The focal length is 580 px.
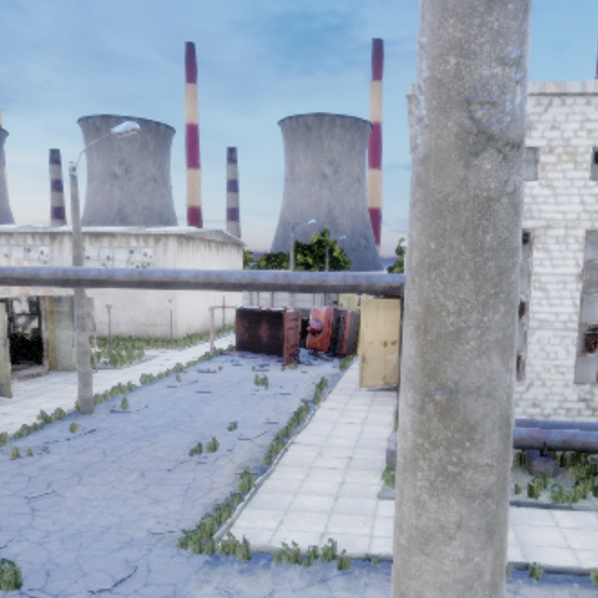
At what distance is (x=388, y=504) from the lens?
42.7 feet

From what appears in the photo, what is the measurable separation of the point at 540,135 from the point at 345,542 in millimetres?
14240

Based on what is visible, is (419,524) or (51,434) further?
(51,434)

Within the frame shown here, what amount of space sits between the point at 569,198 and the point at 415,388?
1896 cm

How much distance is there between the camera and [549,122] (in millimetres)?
18449

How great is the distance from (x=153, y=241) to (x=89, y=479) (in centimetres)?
3057

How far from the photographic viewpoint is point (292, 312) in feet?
112

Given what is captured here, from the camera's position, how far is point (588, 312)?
5415cm

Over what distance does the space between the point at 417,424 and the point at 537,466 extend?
14825 mm

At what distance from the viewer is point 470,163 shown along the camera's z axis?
1.66 metres

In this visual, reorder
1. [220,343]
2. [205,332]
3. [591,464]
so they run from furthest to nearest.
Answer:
[205,332] → [220,343] → [591,464]

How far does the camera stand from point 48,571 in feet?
33.6

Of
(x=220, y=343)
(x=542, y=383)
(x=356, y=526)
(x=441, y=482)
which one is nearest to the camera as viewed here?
(x=441, y=482)

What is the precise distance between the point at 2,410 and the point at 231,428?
9206 millimetres

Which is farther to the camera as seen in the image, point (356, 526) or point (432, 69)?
point (356, 526)

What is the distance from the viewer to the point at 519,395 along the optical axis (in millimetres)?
18885

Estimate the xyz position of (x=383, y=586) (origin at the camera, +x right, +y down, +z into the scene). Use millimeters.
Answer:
(1473, 5001, 9456)

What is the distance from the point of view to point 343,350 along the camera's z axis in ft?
120

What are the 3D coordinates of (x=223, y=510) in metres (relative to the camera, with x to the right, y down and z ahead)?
(-1.57, 4.56, 12.18)

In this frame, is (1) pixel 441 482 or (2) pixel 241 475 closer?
(1) pixel 441 482

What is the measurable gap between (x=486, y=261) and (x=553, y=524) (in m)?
12.3

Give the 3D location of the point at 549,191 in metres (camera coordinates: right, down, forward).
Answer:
(8.16, -3.41, 18.50)

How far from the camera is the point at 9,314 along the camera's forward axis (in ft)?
116
